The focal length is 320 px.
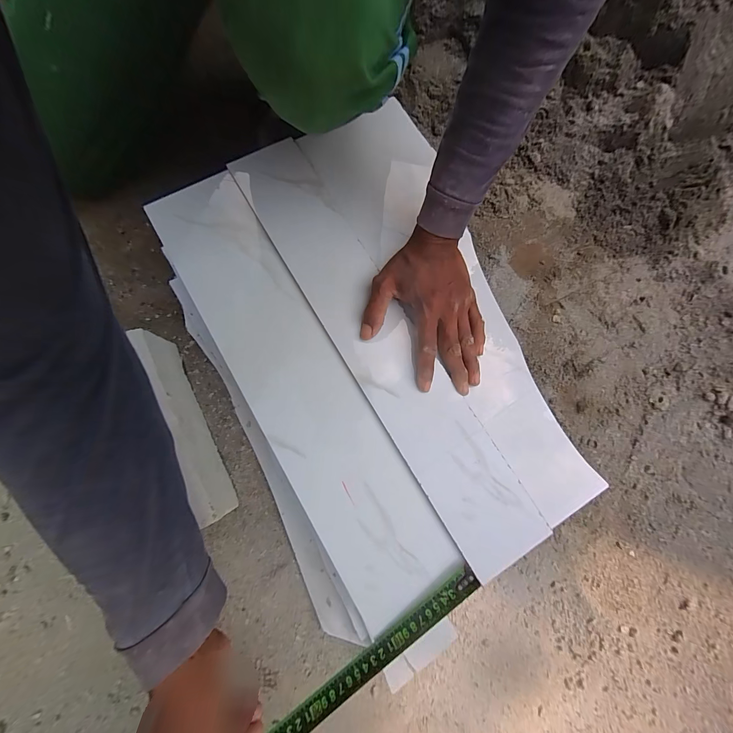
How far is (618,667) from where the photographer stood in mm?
412

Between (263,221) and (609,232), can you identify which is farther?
(609,232)

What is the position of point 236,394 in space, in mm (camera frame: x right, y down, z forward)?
(-185, 39, 450)

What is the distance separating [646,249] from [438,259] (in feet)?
1.340

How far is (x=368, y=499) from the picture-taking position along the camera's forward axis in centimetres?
35.5

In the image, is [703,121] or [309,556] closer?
[309,556]

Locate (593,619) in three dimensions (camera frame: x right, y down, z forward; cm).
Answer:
(30.2, 33.7, 42.2)

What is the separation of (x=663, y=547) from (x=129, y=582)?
0.631 meters

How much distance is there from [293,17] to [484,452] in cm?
39.8

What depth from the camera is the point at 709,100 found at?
52.6 cm

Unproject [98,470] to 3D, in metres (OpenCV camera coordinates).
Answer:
(-0.183, 0.071, 0.217)

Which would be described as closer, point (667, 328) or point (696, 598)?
point (696, 598)

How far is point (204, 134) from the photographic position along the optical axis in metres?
0.520

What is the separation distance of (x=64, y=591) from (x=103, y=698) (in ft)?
0.469

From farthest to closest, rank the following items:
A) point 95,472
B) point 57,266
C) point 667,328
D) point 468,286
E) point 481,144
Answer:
point 667,328 > point 468,286 > point 481,144 > point 95,472 > point 57,266

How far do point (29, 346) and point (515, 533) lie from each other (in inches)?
17.20

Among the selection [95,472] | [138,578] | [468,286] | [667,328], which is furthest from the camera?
[667,328]

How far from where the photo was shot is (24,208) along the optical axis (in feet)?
0.503

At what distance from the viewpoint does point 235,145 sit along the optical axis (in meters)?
0.561

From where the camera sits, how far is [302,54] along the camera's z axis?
202 millimetres

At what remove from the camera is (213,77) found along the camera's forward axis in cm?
50.2

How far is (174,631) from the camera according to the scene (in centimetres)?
25.6

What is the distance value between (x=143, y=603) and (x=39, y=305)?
22.9cm
